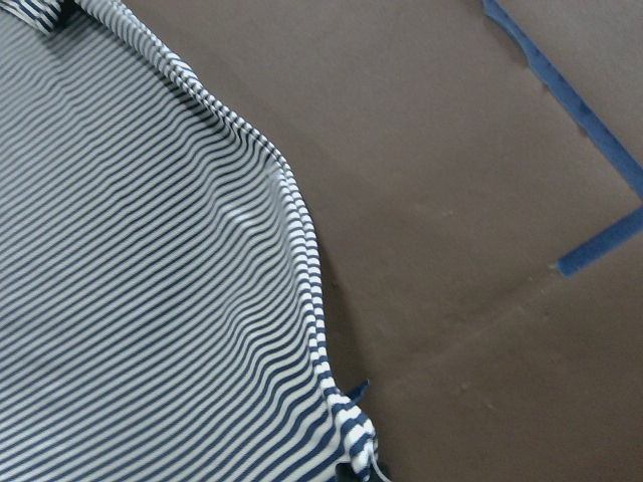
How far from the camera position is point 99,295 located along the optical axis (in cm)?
29.4

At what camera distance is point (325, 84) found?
0.982ft

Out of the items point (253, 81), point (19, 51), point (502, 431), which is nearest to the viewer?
point (502, 431)

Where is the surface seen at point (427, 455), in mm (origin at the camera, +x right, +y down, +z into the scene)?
(56, 115, 247)

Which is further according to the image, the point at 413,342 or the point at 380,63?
the point at 380,63

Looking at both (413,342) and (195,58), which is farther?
(195,58)

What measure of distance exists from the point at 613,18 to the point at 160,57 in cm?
27.4

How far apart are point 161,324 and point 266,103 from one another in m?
0.16

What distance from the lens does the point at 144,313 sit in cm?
28.4

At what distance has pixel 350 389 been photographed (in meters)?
0.26

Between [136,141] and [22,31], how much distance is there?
0.464 ft

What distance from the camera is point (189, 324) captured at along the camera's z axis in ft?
0.90

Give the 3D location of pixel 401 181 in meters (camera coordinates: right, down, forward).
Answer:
(0.047, -0.035, 0.276)

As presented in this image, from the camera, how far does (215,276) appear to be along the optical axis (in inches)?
10.87

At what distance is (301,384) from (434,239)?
11.2 cm

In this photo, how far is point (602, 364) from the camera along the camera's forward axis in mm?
234

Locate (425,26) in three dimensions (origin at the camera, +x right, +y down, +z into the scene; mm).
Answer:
(64, -132, 288)

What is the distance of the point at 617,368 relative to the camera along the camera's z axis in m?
0.23

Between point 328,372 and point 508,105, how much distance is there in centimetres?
18.5

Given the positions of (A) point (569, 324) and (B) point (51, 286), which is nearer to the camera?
(A) point (569, 324)

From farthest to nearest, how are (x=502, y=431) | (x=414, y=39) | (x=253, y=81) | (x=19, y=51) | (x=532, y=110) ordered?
(x=19, y=51) → (x=253, y=81) → (x=414, y=39) → (x=532, y=110) → (x=502, y=431)

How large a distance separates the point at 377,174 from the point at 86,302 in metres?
0.20

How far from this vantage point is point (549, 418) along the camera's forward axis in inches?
9.29
